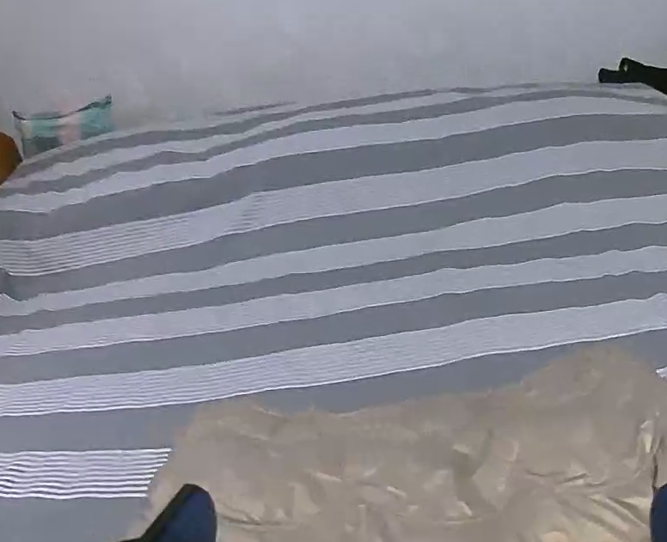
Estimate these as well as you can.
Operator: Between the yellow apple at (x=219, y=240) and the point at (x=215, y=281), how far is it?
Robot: Yellow apple not found.
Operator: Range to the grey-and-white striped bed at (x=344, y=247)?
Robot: Around 105.1cm.
